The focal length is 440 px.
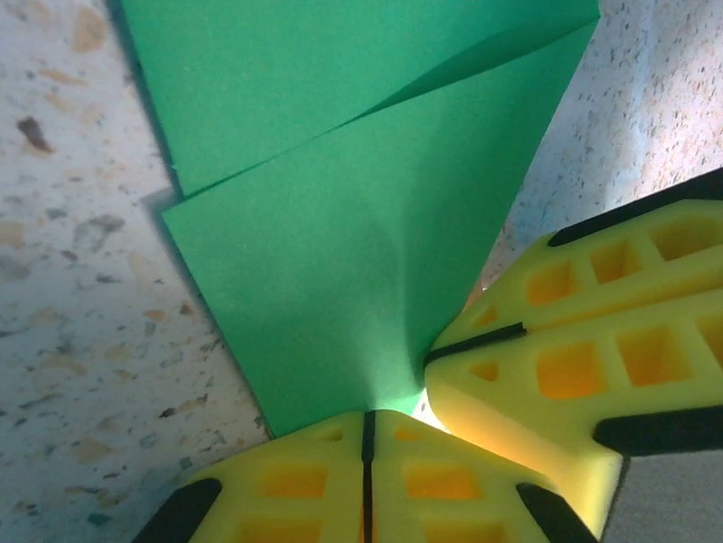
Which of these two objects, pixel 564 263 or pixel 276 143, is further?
pixel 564 263

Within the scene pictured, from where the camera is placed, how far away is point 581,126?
11.5cm

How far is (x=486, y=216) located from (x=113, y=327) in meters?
0.07

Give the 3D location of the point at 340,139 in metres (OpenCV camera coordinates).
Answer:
(-0.003, -0.020, 0.068)

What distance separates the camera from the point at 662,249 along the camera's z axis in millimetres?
83

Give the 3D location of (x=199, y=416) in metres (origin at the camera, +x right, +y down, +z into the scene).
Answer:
(-0.025, 0.023, 0.069)

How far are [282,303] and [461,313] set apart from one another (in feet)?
0.14

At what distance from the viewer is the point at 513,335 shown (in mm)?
81

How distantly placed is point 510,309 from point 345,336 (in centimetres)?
3.3

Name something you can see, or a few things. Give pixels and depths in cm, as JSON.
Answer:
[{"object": "paper", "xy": [340, 215], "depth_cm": 7.2}]

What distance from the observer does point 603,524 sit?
0.07 metres

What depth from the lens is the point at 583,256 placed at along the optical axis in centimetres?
8.6

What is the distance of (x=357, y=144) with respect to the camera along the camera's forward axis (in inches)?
2.77

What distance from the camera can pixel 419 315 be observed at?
0.09 metres

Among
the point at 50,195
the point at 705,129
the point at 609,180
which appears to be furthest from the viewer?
the point at 705,129

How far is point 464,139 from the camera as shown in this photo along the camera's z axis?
0.274ft

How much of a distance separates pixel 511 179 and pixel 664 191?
1.16 inches

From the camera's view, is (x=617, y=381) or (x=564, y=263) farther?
(x=564, y=263)
